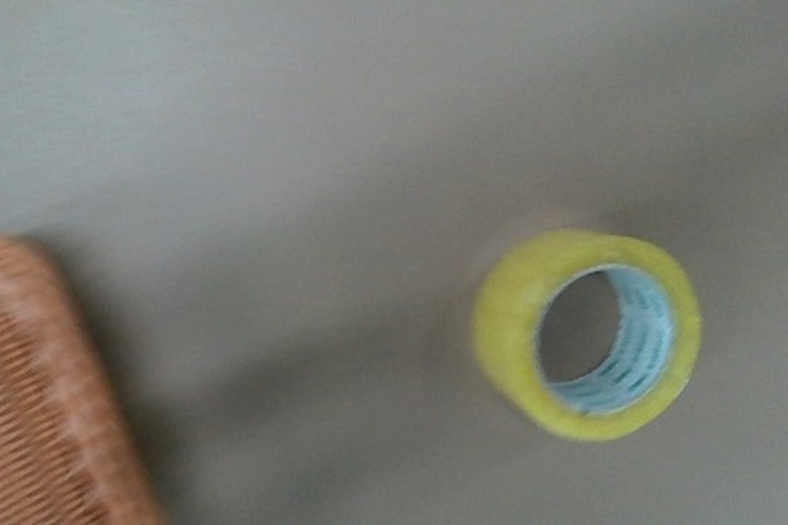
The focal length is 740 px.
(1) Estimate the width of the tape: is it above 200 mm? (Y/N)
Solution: N
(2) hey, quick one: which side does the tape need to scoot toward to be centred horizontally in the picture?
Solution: left
